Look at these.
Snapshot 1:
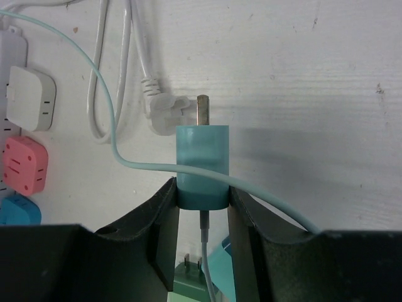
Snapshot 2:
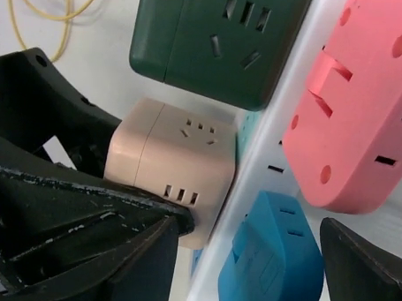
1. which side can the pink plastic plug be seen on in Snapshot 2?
Right.
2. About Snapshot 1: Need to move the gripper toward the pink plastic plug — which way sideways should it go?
Left.
